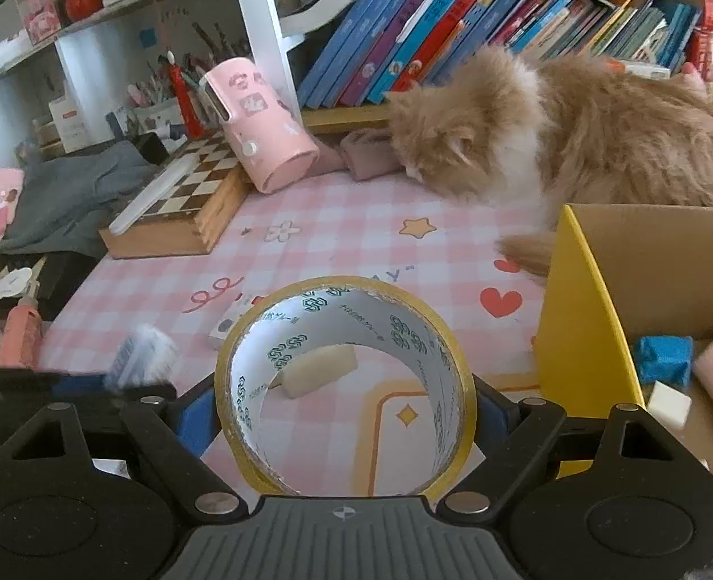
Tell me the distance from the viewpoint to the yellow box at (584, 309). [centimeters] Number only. 17.5
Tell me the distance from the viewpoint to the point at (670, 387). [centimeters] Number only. 22.0
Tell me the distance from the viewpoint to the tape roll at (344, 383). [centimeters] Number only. 28.6
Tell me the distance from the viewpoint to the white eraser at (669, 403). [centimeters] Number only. 19.2
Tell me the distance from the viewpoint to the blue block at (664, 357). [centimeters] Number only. 21.9
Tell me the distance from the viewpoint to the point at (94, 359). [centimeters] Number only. 33.3
